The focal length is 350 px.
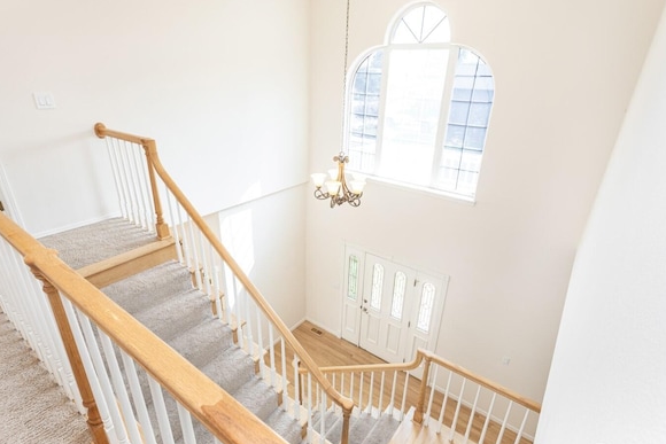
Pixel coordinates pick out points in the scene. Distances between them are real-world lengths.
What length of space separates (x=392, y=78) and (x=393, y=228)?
2037 millimetres

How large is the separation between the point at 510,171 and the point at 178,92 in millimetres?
3728

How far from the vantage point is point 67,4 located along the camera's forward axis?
2.84 meters

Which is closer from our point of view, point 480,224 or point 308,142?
point 480,224

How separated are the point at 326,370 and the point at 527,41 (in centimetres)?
397

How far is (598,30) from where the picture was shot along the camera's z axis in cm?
322

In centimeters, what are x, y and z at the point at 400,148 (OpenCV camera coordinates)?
(94, -102, 496)

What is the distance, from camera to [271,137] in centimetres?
499

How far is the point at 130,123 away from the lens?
137 inches

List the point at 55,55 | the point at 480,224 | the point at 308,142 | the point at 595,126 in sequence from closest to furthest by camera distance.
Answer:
the point at 55,55 < the point at 595,126 < the point at 480,224 < the point at 308,142

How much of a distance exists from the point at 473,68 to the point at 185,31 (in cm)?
318

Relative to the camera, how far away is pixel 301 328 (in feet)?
21.2

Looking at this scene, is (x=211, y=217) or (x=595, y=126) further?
(x=211, y=217)

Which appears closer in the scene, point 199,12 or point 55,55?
point 55,55

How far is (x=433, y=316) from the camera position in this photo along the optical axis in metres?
5.04

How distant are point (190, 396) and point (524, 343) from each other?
15.1 ft

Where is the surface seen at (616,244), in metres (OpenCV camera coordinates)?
(1.13, 0.09, 1.42)

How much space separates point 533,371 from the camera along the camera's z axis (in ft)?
14.1

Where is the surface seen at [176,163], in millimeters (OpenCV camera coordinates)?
(-1759, -655, 3956)

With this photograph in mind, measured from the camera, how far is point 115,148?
3.28 meters

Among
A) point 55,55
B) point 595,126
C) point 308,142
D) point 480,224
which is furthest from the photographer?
point 308,142

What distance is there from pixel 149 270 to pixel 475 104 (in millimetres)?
3872

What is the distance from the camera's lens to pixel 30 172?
2957 mm
